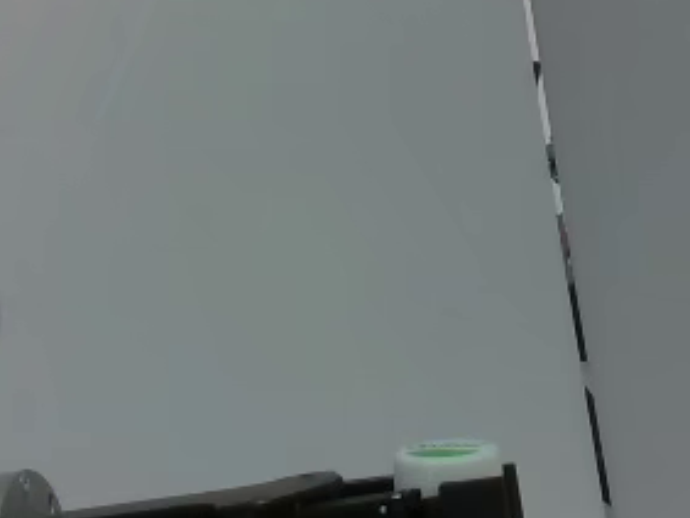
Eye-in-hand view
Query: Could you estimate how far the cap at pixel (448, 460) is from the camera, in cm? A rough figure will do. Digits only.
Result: 44
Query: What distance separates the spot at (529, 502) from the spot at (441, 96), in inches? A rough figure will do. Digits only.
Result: 10
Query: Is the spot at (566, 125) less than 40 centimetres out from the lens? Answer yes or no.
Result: No
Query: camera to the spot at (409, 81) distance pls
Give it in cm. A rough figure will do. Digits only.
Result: 88
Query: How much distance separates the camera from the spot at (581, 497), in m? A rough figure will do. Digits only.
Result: 0.92
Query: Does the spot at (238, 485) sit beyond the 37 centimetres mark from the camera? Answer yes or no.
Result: Yes
